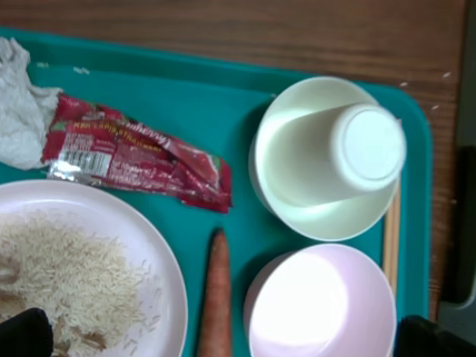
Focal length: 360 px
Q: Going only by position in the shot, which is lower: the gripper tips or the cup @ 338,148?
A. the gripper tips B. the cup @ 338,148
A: A. the gripper tips
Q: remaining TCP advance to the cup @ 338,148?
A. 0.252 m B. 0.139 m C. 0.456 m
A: B. 0.139 m
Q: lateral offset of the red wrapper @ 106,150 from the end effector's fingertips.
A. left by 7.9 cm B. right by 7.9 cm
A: A. left by 7.9 cm
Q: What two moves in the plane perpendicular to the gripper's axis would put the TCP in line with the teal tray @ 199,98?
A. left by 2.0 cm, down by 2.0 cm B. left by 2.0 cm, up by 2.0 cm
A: B. left by 2.0 cm, up by 2.0 cm
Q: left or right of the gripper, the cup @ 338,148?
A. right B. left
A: A. right
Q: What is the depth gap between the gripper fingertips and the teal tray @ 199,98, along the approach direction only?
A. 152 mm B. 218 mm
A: B. 218 mm
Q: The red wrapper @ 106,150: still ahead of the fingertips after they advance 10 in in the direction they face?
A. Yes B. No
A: B. No
